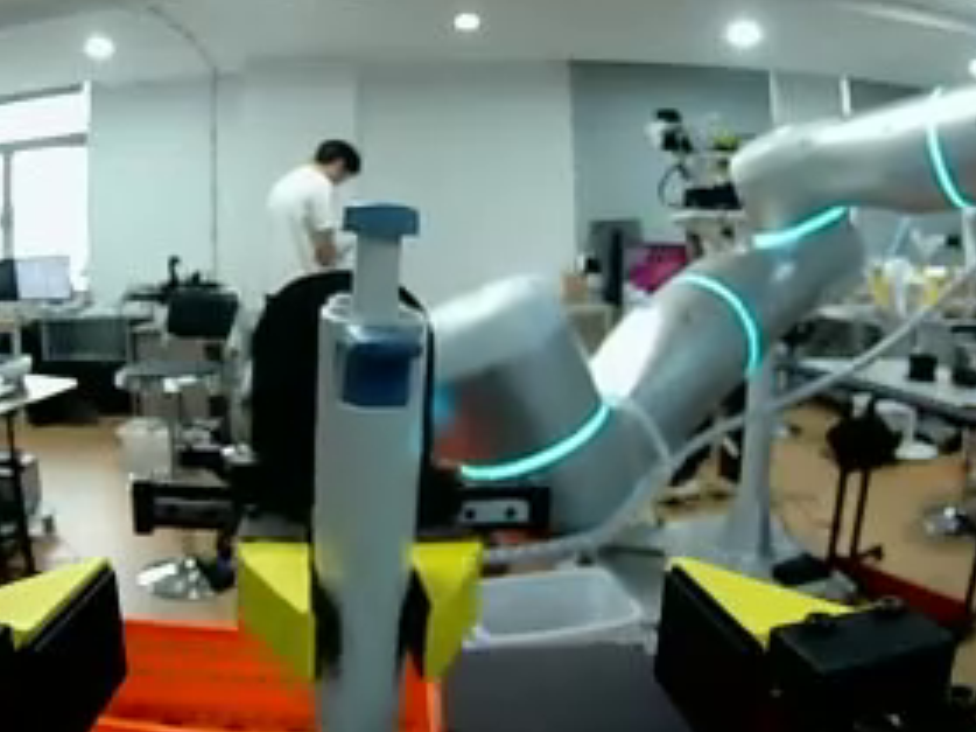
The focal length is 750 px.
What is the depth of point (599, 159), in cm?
530.2
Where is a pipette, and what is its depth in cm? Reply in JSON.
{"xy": [369, 478], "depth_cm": 16.0}
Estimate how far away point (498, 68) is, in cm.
526.0
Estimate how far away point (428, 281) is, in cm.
530.3
